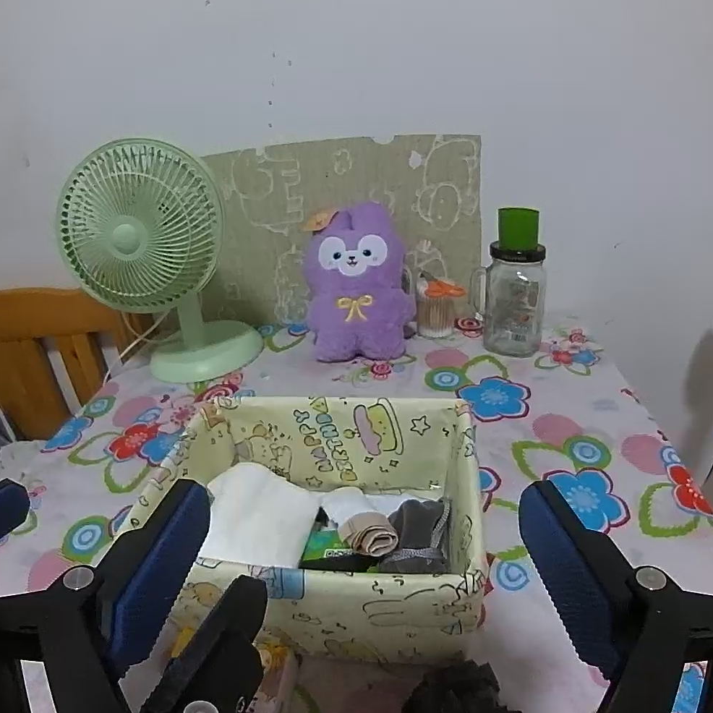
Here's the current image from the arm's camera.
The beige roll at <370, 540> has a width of 1.1 in.
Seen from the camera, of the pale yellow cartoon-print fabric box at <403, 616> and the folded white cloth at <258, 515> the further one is the folded white cloth.
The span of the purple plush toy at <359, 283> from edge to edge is 4.9 in.
